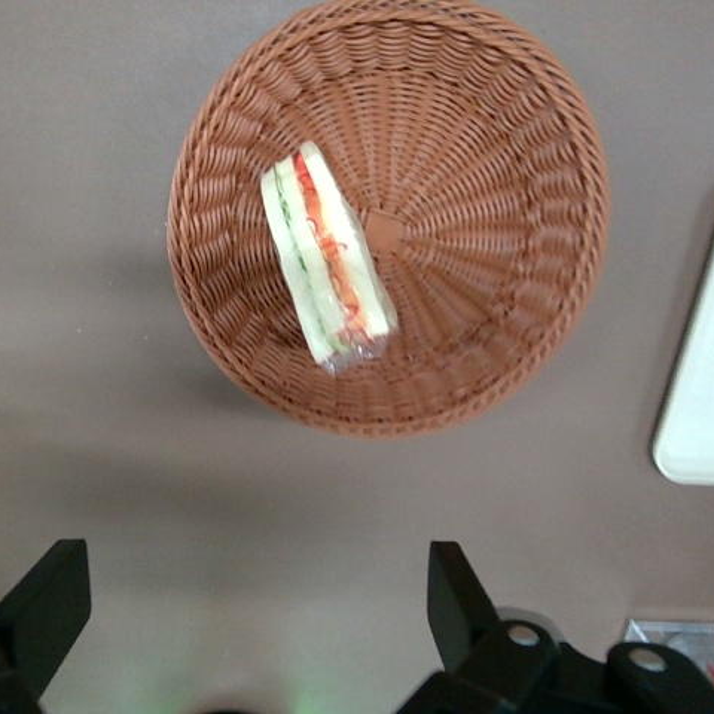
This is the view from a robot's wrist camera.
In the left-right direction, the sandwich is displaced from the claw by 2.5 cm to the right.
To face the basket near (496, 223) head-on, the hand should translate 15.2 cm to the right and 11.1 cm up.
The gripper's remaining advance to be level with the basket is 27.8 cm.
The along-axis distance from the fingertips to the sandwich works out to 19.6 cm.
